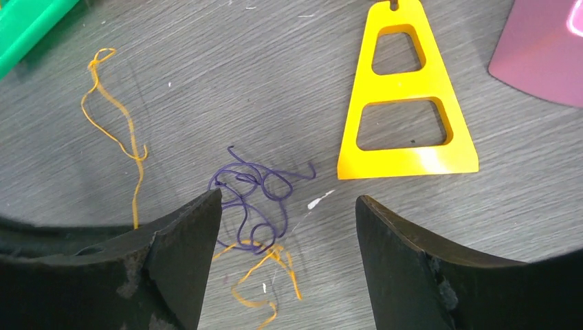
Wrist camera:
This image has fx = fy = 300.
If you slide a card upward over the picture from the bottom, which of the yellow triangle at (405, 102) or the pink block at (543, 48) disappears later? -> the pink block
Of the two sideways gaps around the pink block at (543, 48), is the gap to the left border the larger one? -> yes
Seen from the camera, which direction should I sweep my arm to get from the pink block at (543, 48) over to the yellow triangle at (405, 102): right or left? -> left
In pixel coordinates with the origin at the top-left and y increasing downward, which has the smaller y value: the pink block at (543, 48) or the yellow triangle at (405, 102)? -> the pink block
